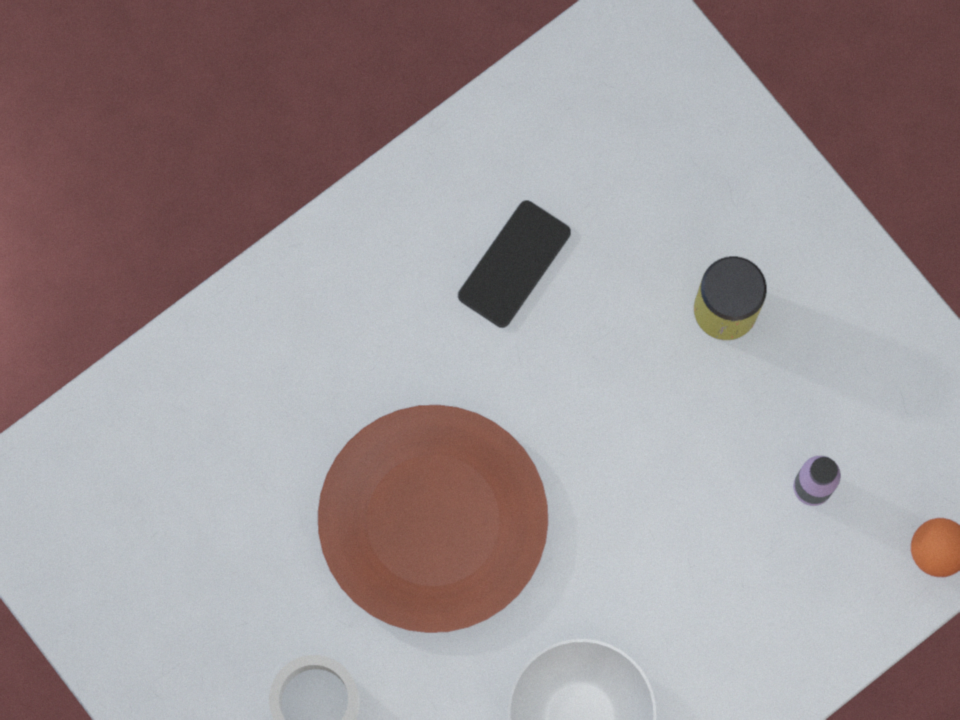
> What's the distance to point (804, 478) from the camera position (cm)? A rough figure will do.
It's about 329 centimeters away.
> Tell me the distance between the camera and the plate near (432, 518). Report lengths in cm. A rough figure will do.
Its depth is about 336 centimeters.
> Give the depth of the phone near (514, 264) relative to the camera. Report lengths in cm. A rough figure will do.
Roughly 342 centimeters from the viewpoint.
